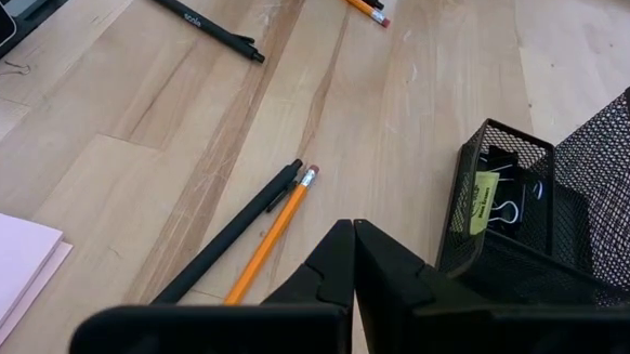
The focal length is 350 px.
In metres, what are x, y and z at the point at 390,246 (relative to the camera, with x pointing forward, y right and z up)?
(0.082, 0.018, -0.016)

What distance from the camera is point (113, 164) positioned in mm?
219

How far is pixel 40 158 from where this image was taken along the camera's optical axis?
0.212 m

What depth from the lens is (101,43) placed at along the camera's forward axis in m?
0.268

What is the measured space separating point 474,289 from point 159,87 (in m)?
0.259

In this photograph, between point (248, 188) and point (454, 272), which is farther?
point (248, 188)

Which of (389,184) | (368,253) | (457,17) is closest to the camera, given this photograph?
(368,253)

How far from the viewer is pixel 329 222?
227 millimetres

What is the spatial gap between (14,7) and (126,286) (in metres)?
0.227

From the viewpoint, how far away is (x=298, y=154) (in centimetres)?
25.0

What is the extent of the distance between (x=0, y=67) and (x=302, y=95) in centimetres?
21.3

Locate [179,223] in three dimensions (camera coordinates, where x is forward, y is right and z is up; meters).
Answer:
(0.208, -0.081, -0.028)

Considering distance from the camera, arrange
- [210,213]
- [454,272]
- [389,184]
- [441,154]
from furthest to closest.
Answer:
[441,154]
[389,184]
[210,213]
[454,272]

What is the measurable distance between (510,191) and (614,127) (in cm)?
6.6

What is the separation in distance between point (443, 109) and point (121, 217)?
0.260 meters

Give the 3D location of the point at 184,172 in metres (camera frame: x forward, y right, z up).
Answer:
(0.225, -0.085, 0.003)

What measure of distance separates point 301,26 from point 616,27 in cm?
42.4

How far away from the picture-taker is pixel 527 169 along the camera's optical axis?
245mm

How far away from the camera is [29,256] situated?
0.179 m

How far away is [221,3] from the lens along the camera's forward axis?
1.047 ft

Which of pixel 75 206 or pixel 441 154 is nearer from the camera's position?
pixel 75 206

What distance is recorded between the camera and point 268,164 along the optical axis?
241 mm

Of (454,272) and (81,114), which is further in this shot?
(81,114)
